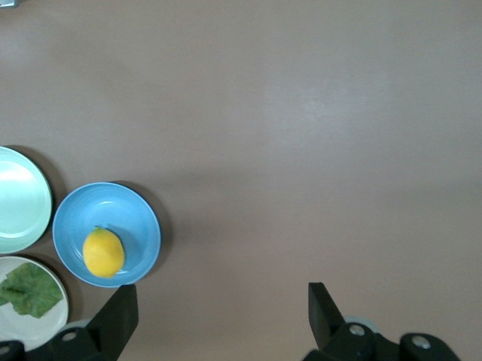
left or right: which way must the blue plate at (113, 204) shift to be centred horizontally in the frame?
Right.
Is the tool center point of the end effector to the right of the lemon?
Yep.
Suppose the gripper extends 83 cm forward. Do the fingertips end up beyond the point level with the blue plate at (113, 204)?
Yep.
